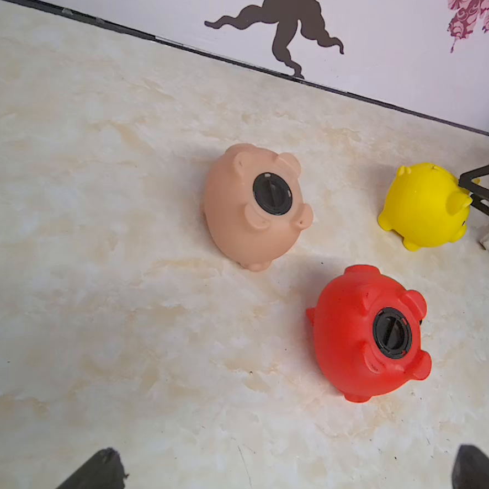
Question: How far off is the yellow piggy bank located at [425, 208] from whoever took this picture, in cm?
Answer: 47.8 cm

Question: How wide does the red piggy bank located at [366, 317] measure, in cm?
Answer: 11.4 cm

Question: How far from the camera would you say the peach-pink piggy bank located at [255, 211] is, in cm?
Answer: 34.4 cm

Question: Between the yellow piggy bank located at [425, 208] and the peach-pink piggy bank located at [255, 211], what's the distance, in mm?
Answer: 248 mm

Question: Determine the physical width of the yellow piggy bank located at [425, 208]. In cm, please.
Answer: 10.7 cm

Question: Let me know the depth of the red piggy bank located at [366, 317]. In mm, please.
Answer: 327 mm

